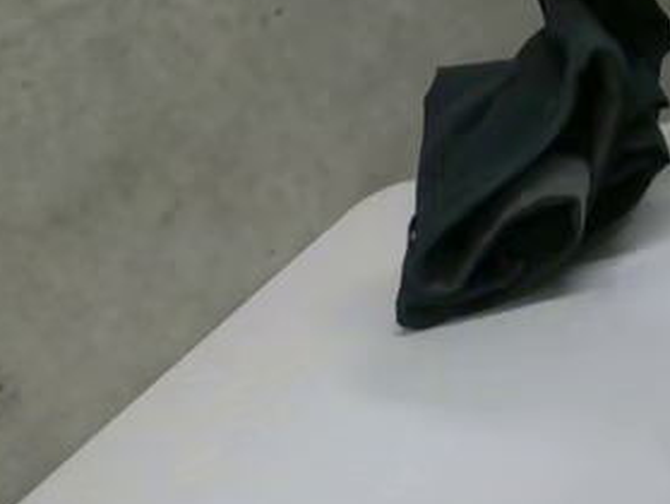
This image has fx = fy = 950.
The range from the camera to the surface at column 315, row 6 is 968 millimeters.
The range from the camera to the surface at column 587, row 301 is 559 millimeters.
The range from the camera to the surface at column 181, row 282 is 825 millimeters.
The range from the camera to the surface at column 414, row 61 is 1067 millimeters.
The range from the camera to the surface at column 536, row 128 is 585 millimeters.
The range from the camera to the surface at column 500, row 346 is 563 millimeters.
